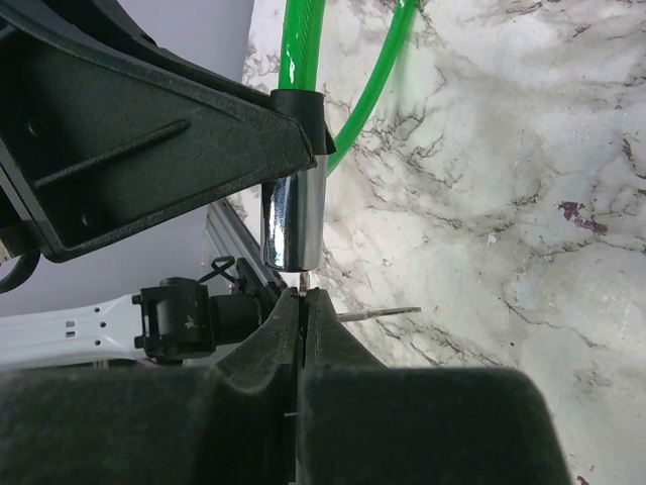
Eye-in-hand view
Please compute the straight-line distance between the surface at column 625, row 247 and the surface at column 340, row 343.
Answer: The real-world distance between the surface at column 625, row 247 and the surface at column 340, row 343 is approximately 6.2 in.
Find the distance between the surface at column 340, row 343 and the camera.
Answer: From where the picture was taken, the surface at column 340, row 343 is about 3.6 in away.
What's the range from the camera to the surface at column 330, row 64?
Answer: The distance between the lens and the surface at column 330, row 64 is 14.9 in.
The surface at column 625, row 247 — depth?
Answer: From the viewpoint of this photo, the surface at column 625, row 247 is 6.9 in away.
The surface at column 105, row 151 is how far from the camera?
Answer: The surface at column 105, row 151 lies at roughly 4.7 in from the camera.
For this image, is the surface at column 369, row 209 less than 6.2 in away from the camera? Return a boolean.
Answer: false
